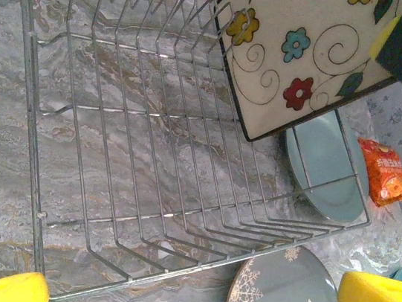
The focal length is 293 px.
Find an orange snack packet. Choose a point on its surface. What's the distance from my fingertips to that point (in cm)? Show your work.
Where the fingertips would meet: at (192, 288), depth ≈ 9.3 cm
Orange snack packet: at (385, 171), depth ≈ 54.5 cm
Forward = object depth − fingertip depth = 54.5 − 9.3 = 45.2 cm
Right of the fingertips ≈ 37.0 cm
Down from the fingertips ≈ -4.9 cm
Straight-line distance = √(forward² + right² + down²) = √(45.2² + 37.0² + (-4.9)²) = 58.6 cm
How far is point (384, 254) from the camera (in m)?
0.549
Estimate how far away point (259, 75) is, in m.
0.364
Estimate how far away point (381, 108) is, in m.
0.721
